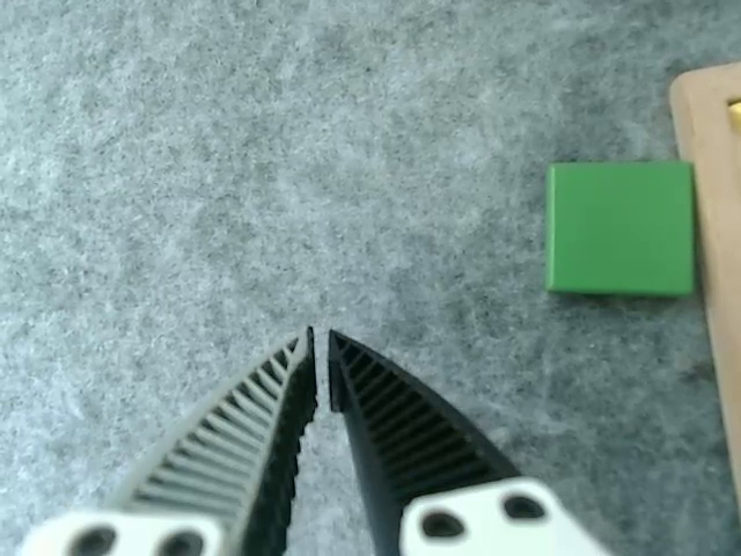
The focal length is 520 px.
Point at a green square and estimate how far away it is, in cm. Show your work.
Pixel: (622, 227)
Endpoints: (621, 162), (621, 293)
Size in the image = 293 − 162 = 131 px
Physical size ≈ 3.3 cm
Distance from the camera = focal length × physical size / size in the image = 520 × 3.3 / 131 = 13.1 cm
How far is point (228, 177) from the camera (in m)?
0.162
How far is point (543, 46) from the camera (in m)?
0.145
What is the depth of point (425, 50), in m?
0.152
